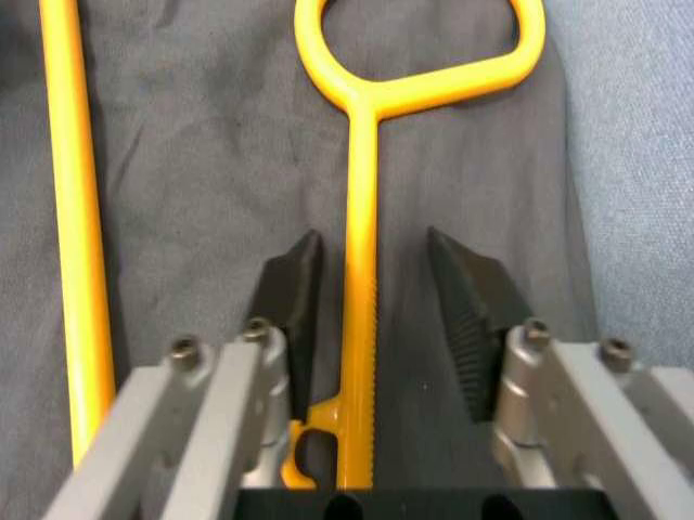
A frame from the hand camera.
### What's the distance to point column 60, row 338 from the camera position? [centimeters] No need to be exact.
12 cm.

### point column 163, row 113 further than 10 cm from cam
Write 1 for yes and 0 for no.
1

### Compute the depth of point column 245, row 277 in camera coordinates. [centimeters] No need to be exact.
13 cm.

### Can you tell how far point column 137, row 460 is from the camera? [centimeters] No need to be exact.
6 cm.

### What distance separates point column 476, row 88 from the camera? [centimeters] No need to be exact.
15 cm.

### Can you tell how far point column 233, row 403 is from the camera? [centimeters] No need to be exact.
7 cm.

